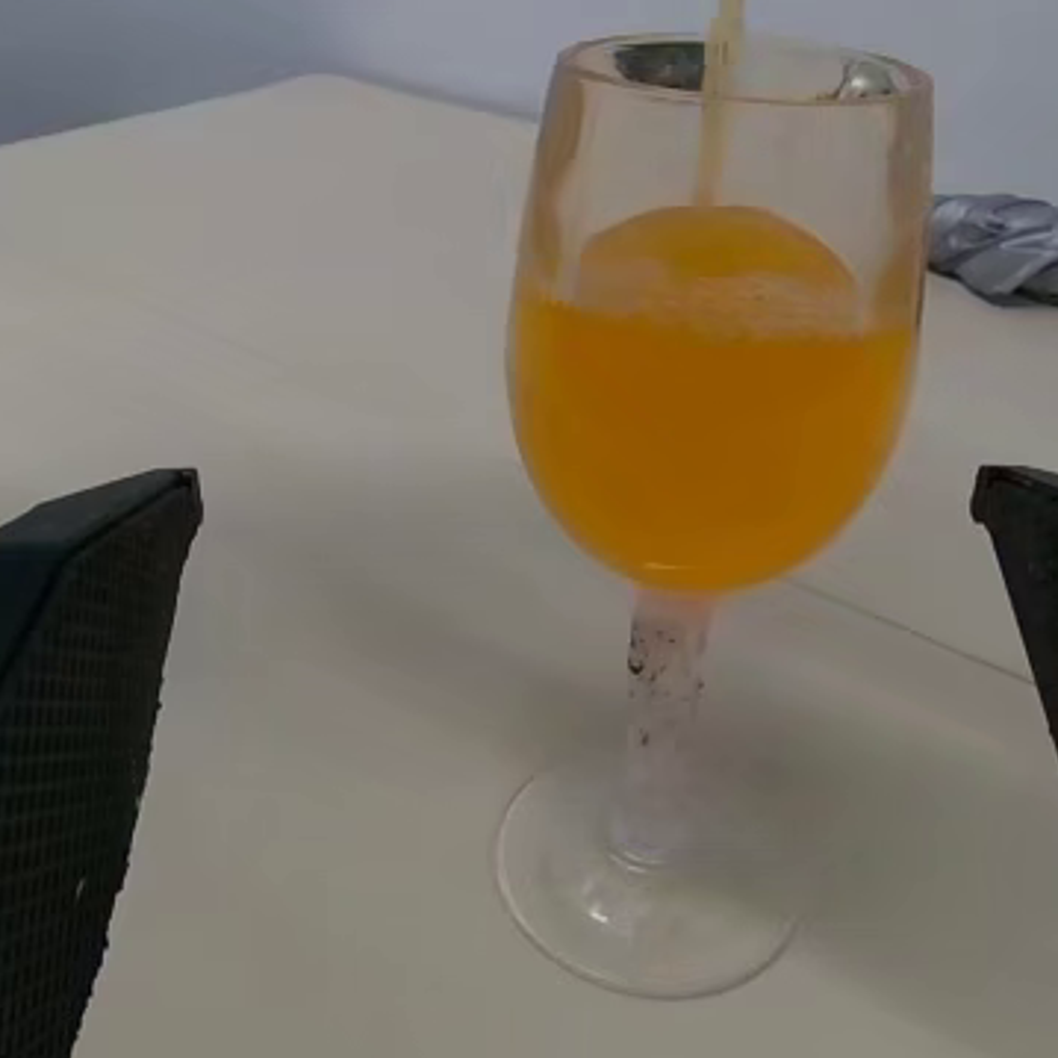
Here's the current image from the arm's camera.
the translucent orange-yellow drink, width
Approximately 2.7 inches.
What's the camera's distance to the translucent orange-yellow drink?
Approximately 7.2 inches.
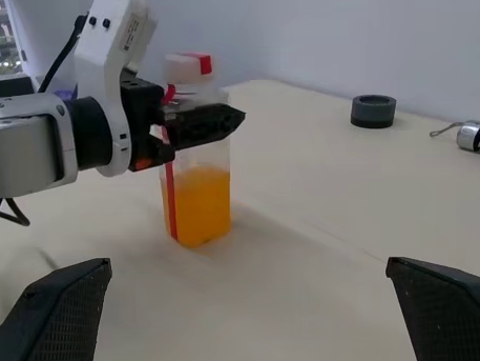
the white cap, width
Approximately 1.0 inches.
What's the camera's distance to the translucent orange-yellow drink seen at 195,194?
Approximately 14.6 inches.
